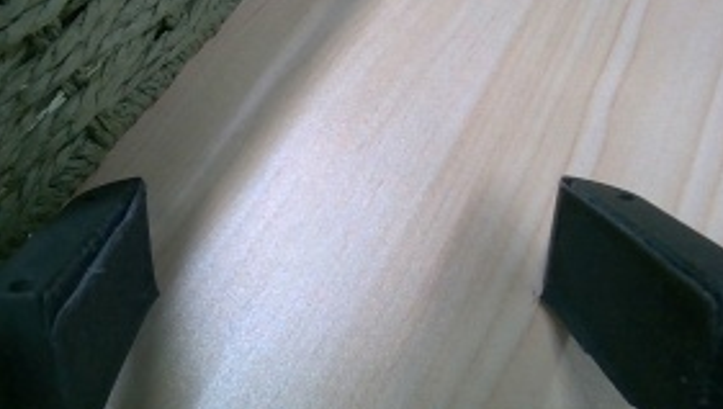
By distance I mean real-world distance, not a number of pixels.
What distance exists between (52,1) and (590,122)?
0.111m

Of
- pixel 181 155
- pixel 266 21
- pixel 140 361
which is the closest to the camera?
pixel 140 361

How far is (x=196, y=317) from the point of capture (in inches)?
3.64

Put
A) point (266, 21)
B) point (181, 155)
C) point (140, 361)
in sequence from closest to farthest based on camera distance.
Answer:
point (140, 361)
point (181, 155)
point (266, 21)

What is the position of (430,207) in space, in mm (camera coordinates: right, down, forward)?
(13, 0, 113)

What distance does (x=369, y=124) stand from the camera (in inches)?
4.76

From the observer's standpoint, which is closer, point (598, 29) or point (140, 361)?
point (140, 361)

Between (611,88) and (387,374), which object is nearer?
(387,374)

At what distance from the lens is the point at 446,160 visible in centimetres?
11.9

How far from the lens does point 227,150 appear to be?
11.4 centimetres

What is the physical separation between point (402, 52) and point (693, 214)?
0.069m

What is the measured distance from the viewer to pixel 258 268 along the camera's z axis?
0.337ft

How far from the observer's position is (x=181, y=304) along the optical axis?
0.091m

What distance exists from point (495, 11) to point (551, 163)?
0.045m

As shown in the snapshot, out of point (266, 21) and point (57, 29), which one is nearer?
point (57, 29)

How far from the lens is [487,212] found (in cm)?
11.4

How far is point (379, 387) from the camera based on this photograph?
96 millimetres

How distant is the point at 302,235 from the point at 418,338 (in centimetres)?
2.8

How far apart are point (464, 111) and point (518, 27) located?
0.104 feet

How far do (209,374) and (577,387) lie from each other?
0.204 ft

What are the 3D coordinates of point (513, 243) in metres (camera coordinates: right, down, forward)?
(0.029, 0.007, 0.112)

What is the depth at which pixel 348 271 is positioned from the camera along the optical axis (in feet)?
0.343

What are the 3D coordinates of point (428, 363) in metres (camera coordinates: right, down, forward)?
(0.011, 0.027, 0.099)
